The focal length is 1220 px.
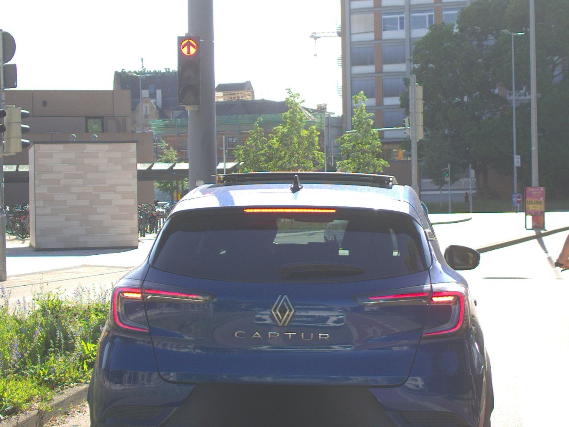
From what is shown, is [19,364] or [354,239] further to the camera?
[19,364]

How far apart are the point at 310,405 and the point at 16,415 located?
3.16 meters

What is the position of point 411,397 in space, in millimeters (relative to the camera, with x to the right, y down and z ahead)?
(513, 736, 4919)

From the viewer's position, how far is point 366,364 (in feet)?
16.3

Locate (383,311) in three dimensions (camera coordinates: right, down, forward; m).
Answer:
(0.41, 0.40, 5.02)

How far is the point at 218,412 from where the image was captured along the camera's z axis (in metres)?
4.77

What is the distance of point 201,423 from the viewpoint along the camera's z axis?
16.5 ft

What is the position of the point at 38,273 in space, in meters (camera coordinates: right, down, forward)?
(-4.82, 1.16, 23.87)

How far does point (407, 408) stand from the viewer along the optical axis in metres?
4.90

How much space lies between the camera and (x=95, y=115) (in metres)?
69.9

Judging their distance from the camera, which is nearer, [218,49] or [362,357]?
[362,357]

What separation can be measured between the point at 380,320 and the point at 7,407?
11.3 ft

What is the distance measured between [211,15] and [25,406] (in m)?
7.58

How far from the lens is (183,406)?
16.4 ft

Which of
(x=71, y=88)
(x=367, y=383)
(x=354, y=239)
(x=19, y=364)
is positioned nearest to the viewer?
(x=367, y=383)

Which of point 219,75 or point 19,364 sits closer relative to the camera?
point 19,364

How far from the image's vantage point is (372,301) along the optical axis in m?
4.96

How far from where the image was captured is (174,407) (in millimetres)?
4991

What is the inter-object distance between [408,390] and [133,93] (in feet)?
218

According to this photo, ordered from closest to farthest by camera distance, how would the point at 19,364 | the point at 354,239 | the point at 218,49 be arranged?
the point at 354,239, the point at 19,364, the point at 218,49

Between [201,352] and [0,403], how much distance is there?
2956 millimetres

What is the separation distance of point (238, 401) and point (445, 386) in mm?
853

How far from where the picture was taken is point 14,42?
884 inches
